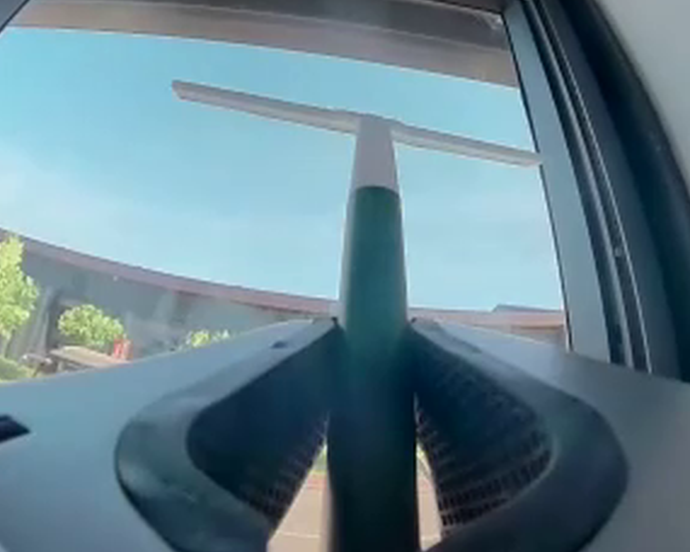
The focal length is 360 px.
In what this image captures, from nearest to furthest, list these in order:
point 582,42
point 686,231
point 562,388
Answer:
point 562,388 → point 686,231 → point 582,42

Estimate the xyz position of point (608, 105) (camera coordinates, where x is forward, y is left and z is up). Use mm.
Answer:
(274, -258, 146)

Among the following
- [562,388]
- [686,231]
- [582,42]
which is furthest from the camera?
[582,42]

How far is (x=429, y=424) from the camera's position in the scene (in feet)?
0.362

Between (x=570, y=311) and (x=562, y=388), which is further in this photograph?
(x=570, y=311)

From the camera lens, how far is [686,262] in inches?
8.47

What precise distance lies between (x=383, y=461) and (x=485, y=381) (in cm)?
4.0

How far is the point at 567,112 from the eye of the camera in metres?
0.297

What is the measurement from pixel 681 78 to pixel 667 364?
231 mm

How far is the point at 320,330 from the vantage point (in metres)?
0.107

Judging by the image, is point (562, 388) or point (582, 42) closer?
point (562, 388)

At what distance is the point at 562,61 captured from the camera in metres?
0.298

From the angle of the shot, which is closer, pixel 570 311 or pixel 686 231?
pixel 686 231

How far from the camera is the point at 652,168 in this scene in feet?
0.786

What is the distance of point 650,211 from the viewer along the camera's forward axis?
0.795ft

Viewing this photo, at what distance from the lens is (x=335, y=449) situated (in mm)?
105

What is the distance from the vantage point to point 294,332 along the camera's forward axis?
104mm

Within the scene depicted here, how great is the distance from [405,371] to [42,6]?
2.356ft

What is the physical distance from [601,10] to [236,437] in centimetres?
49.4

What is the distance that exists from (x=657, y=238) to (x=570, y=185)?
0.092 metres

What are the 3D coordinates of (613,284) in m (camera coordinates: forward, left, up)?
(0.251, -0.205, -0.020)

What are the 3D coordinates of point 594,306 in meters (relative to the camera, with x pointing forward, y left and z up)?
(0.267, -0.195, -0.036)

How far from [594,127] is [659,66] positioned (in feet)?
0.293
